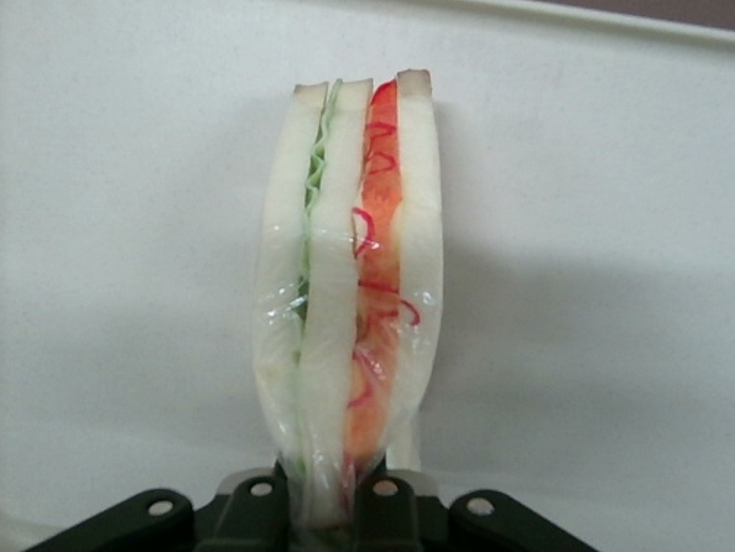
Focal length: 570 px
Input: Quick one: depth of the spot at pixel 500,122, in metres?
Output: 0.213 metres.
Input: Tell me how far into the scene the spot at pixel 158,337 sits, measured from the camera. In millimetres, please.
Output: 242 millimetres.
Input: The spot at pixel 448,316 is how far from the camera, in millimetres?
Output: 231 millimetres.
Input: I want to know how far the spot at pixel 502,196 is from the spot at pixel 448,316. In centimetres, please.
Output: 5.3 centimetres.
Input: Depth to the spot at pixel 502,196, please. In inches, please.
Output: 8.6 inches.
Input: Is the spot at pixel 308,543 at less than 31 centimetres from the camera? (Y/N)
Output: Y.
